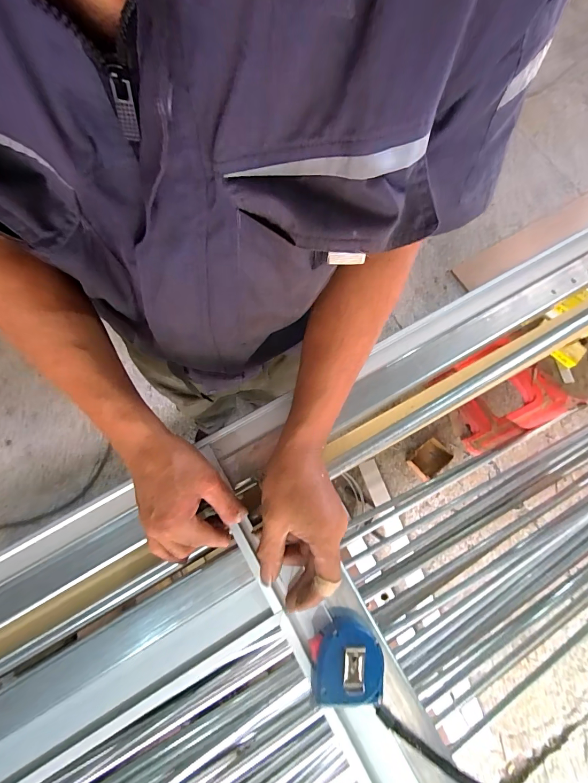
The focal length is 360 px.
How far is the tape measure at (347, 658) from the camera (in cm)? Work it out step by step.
Edge pixels: (345, 609), (345, 706)
Real size ~ 9.0 cm
Apparent size = 706 - 609 = 97 px
Distance = focal length * real size / apparent size = 360 * 9.0 / 97 = 33.4 cm
